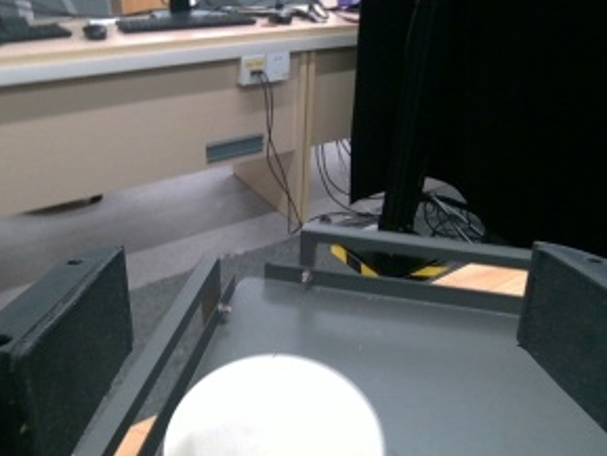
distance from camera to the surface at (379, 351)? In feet, please. Answer: 1.5
Looking at this photo, what's the depth of the surface at (116, 137)? In feet, please. Answer: 4.6
Compute the depth of the surface at (85, 181) in camera coordinates. In feet, please. Answer: 4.6
Which is closer: the surface at (221, 198), the surface at (335, 339)? Answer: surface at (335, 339)
Find the real distance, not the image one, between the surface at (85, 181) and the surface at (335, 339). In feet, please. Answer: 4.0
In this picture, how far from the camera is the surface at (158, 173)? In feet, please. Answer: 5.0
